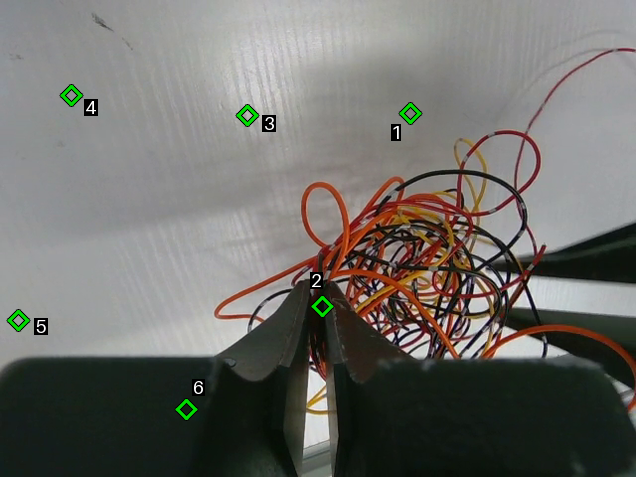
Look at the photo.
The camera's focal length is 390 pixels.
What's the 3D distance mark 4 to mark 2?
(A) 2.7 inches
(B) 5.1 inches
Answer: B
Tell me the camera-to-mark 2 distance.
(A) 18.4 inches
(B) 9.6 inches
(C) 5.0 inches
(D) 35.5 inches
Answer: C
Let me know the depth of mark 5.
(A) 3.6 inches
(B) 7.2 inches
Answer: B
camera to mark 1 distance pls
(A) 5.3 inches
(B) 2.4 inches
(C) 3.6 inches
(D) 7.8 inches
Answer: D
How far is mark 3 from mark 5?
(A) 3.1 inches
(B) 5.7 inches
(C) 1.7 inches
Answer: B
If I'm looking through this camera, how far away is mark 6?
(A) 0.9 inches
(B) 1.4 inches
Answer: B
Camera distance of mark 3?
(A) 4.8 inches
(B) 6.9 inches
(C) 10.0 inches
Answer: B
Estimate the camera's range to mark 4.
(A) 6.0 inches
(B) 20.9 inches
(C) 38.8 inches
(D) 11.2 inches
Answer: A
